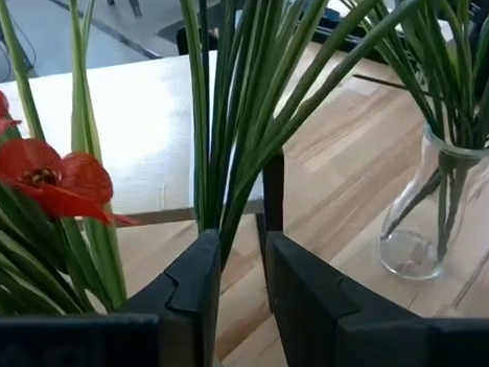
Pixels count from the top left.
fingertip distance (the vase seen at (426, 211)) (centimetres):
22.5
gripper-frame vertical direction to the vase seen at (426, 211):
down
